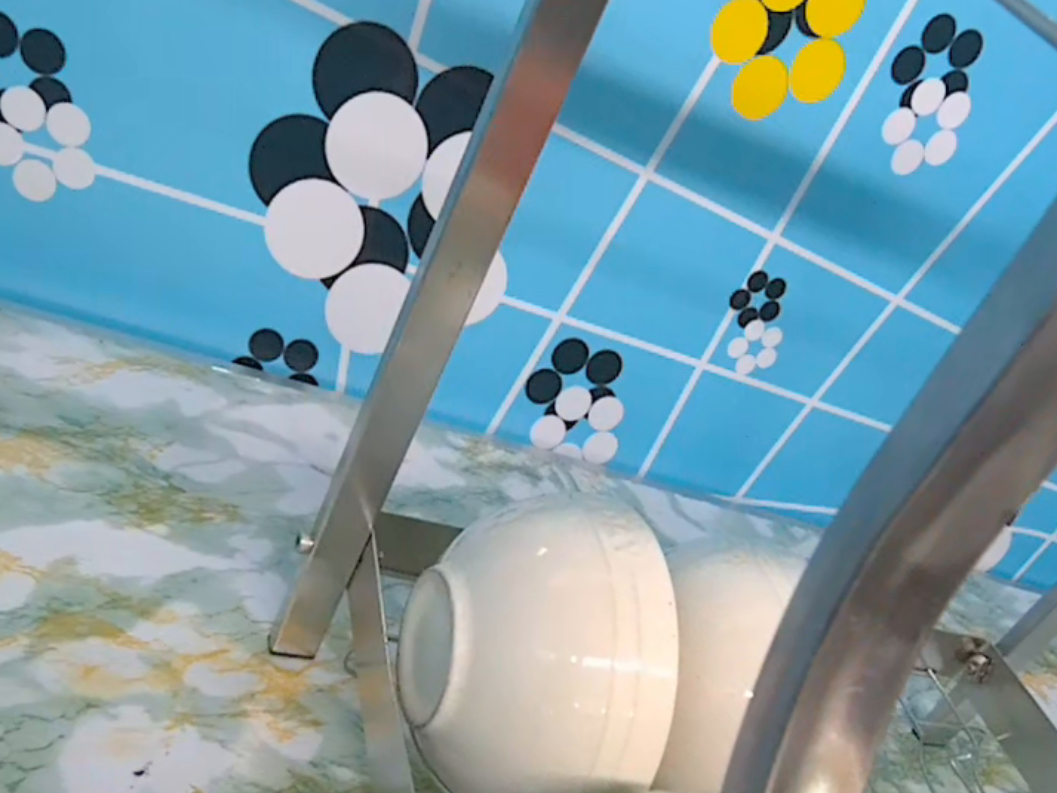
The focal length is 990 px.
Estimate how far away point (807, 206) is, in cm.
64.2
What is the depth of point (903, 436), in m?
0.137
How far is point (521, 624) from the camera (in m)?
0.318
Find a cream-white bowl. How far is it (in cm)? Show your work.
Pixel: (535, 660)
Edges: (409, 726), (673, 601)
Span in the image = √((673 - 409)² + (726 - 601)²) = 292 px
Physical span ≈ 9.5 cm
Depth = focal length × physical span / span in the image = 990 × 9.5 / 292 = 32.2 cm
